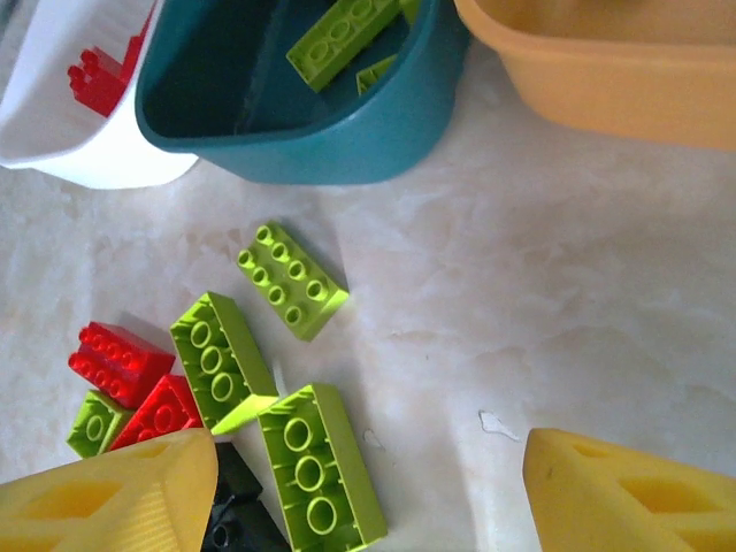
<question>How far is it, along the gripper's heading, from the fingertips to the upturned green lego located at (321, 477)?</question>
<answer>It's 55 millimetres.</answer>
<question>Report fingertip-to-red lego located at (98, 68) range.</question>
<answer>That's about 344 millimetres.</answer>
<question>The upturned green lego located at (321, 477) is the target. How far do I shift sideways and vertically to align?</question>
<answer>That's 19 millimetres left and 72 millimetres down.</answer>
